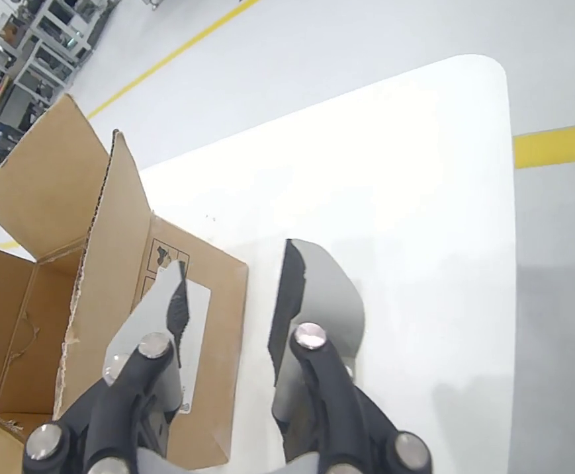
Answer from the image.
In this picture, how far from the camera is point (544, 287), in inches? ~30.1 in
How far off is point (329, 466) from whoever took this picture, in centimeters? ~5.9 cm
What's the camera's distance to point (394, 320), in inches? ~11.7 in
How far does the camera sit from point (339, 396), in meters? ~0.073 m
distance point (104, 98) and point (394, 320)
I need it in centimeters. ~359.3 cm
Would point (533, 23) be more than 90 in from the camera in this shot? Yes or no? No
